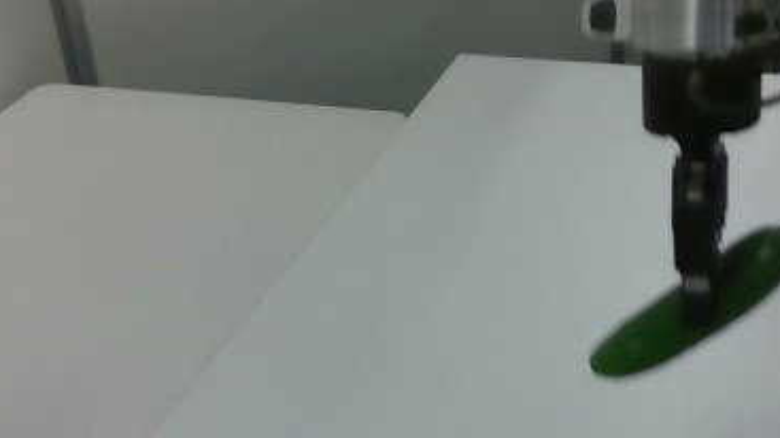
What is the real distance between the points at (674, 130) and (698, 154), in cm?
2.1
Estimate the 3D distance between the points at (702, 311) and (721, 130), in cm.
12.2
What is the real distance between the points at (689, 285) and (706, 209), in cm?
7.1
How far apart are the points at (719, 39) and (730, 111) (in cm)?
4.8
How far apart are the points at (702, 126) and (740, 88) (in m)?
0.032
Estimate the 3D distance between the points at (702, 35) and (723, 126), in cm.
6.1
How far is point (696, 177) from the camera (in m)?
0.821
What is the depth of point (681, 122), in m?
0.818
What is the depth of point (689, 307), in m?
0.871
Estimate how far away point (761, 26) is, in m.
0.782
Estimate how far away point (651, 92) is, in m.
0.828
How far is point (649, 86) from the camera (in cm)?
82.9
